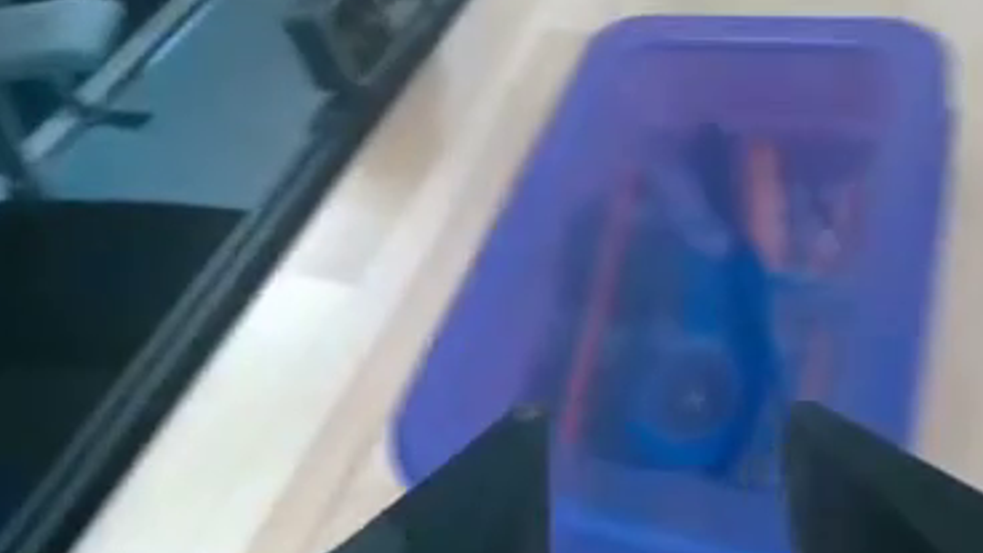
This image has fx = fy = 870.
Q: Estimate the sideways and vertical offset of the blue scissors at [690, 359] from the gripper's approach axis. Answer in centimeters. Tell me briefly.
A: You'd move 2.7cm to the right and 6.4cm down.
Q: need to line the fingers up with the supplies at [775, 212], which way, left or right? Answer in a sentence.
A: To grasp the supplies at [775, 212], the jaws have to slide right.
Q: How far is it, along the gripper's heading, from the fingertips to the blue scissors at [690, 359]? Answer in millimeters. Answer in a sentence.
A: The gripper's remaining advance to be level with the blue scissors at [690, 359] is 168mm.
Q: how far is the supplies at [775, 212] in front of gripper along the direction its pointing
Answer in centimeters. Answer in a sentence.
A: The supplies at [775, 212] lies ahead of the gripper tips, along the gripper axis, by 21.7cm.
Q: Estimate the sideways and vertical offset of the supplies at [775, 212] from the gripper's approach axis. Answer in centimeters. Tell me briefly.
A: Go 6.3cm to the right and 2.7cm down.
